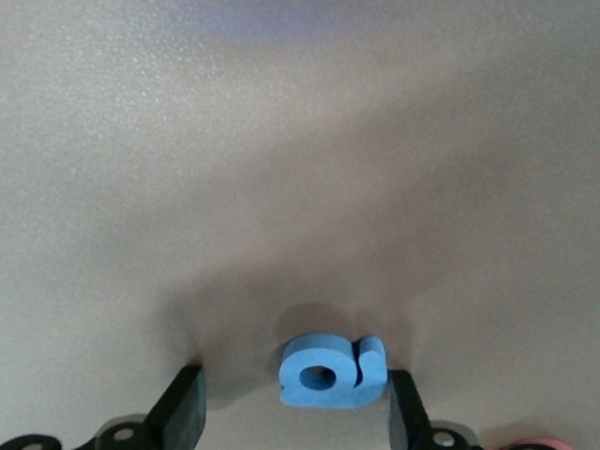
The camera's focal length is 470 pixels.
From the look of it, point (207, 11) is 0.110 metres from the camera.
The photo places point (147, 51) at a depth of 0.114 metres.
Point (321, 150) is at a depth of 0.121 metres.
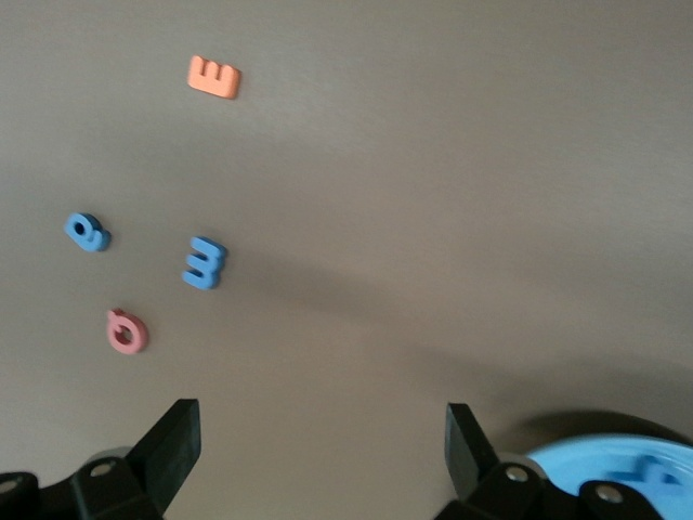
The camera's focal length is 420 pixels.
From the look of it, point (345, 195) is 0.278 metres from the camera.
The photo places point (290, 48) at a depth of 0.267 metres.
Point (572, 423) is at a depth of 0.271 metres.
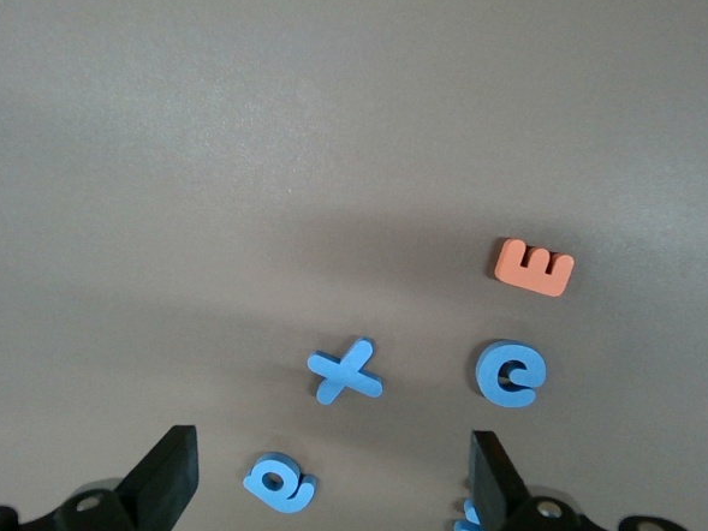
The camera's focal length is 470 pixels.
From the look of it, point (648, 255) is 0.215 metres from the camera.
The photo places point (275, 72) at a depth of 0.206 metres.
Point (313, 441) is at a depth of 0.235 metres.
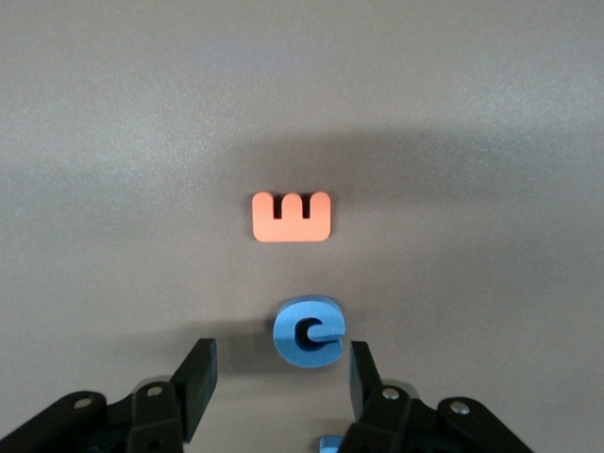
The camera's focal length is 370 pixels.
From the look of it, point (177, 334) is 0.167 metres from the camera.
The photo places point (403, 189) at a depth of 0.155 metres.
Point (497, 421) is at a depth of 0.100 metres.
